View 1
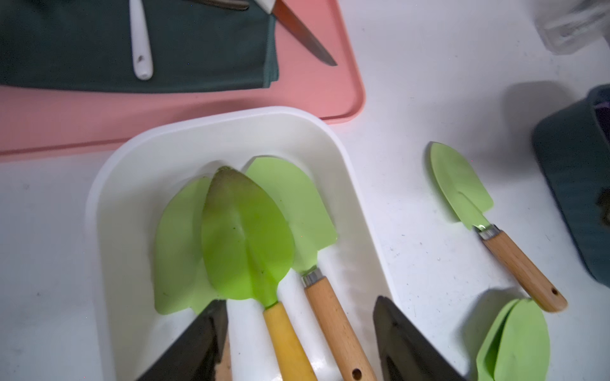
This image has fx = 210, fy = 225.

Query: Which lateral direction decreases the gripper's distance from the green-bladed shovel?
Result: Right.
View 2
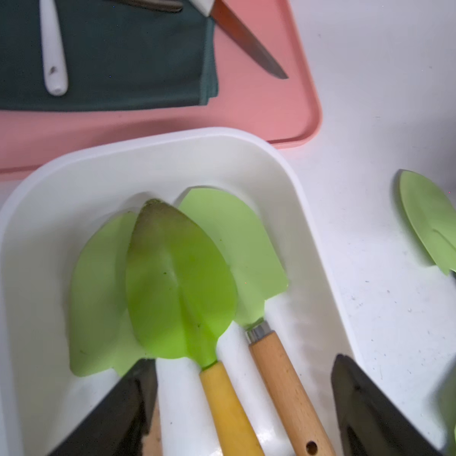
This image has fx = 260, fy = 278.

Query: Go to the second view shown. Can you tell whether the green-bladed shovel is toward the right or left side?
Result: Right.
